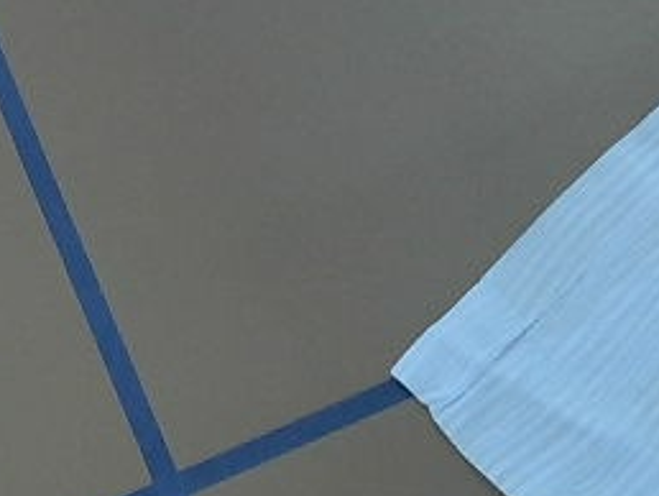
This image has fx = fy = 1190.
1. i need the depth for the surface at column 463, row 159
50.8 centimetres
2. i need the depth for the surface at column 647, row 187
51.4 centimetres
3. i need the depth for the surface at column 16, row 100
50.0 centimetres
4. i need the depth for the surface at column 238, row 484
46.9 centimetres
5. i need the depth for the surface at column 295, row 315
48.7 centimetres
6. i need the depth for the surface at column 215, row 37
51.6 centimetres
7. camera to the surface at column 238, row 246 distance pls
49.2 centimetres
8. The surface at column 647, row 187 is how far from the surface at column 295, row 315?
15.7 centimetres
